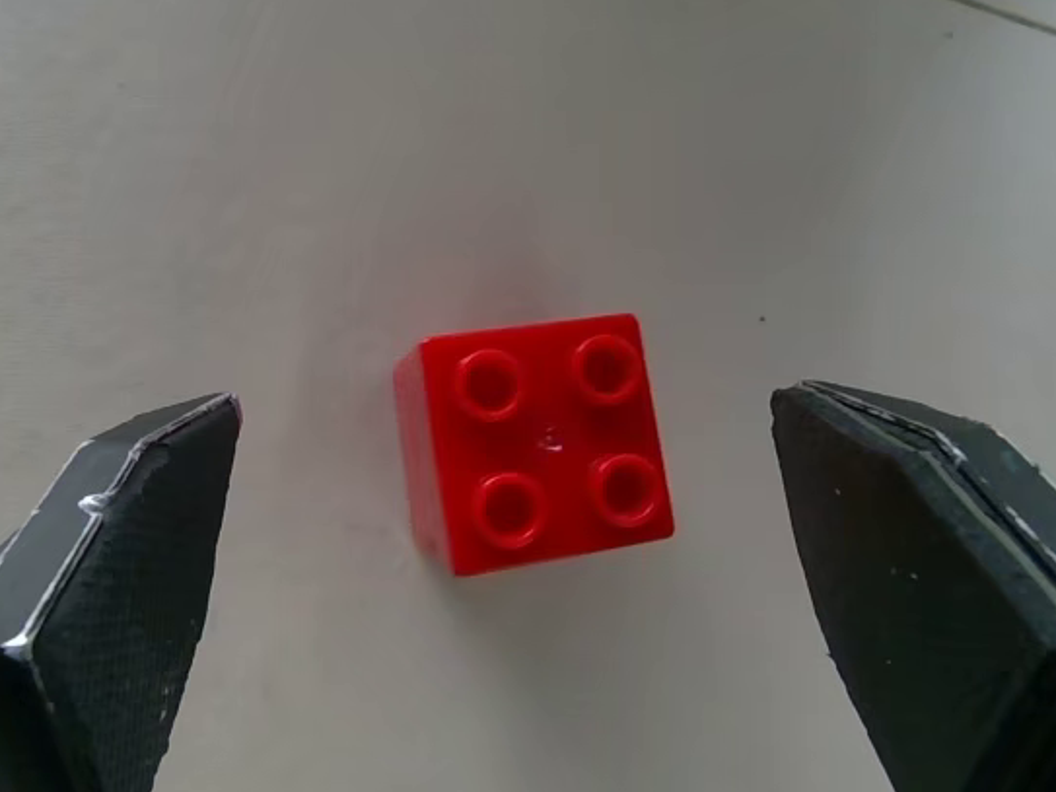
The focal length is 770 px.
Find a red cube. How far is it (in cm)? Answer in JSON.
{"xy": [526, 421], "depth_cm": 10.4}
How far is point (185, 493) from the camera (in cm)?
8.1
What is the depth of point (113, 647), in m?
0.065
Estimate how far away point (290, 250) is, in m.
0.127
